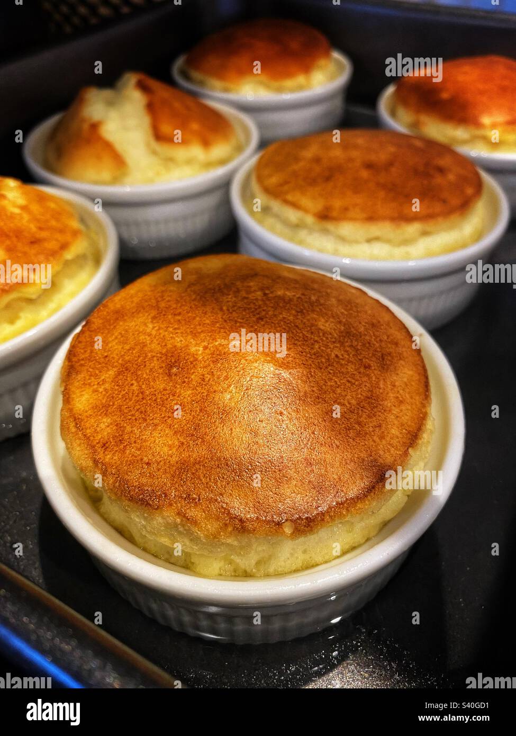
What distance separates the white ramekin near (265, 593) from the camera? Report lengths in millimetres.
167 mm

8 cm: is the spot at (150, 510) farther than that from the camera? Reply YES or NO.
YES

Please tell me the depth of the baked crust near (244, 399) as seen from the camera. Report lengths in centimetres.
18.1 cm

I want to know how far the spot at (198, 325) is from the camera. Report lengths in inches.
7.7 in

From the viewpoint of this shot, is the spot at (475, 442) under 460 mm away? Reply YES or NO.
YES

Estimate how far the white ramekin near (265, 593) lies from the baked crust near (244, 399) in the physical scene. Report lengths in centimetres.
3.9 cm

